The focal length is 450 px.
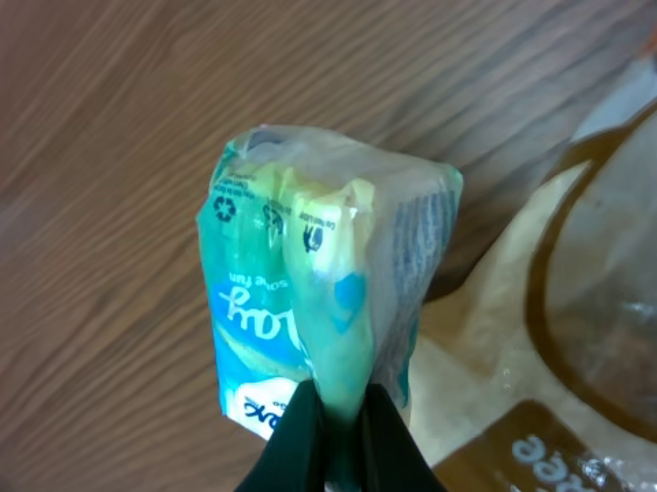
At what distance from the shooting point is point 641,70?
4.87 inches

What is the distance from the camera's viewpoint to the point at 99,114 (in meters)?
0.241

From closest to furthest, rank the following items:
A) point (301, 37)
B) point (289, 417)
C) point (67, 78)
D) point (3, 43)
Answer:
point (289, 417), point (301, 37), point (67, 78), point (3, 43)

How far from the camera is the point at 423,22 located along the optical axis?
0.154 meters

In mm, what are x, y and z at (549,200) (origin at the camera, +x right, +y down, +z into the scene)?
(70, -14, 135)

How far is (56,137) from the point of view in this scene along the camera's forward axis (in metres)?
0.260

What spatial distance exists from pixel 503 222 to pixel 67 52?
0.798 ft

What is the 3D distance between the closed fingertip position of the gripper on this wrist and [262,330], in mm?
26

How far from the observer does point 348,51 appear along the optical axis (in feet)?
0.556

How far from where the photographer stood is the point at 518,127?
0.144 metres

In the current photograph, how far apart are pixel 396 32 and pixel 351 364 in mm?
129

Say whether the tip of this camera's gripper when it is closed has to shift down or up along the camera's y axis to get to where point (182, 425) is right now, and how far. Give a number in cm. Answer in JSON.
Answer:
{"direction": "down", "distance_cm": 6.1}

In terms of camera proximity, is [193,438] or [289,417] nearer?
[289,417]

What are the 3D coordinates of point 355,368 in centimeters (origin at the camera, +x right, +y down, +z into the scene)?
(0.5, 2.2, 8.1)

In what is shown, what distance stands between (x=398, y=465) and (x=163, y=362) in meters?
0.208

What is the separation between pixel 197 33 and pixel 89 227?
125 mm

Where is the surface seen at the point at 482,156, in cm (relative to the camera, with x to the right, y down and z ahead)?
(5.3, -3.1, 15.1)

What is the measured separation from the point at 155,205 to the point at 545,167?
181mm

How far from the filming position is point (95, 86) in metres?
0.240

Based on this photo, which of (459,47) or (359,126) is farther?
(359,126)

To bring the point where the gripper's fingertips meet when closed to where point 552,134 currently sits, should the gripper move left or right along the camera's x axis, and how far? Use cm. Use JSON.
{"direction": "right", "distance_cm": 6.7}

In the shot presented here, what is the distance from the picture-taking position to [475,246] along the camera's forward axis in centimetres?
15.5

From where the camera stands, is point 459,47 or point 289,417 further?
point 459,47

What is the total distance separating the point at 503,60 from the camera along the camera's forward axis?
5.65 inches

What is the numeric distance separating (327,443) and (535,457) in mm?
76

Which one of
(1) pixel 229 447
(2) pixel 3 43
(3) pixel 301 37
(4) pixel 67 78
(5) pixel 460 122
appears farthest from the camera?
(2) pixel 3 43

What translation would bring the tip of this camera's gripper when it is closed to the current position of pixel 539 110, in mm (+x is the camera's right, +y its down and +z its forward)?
(63, -79, 45)
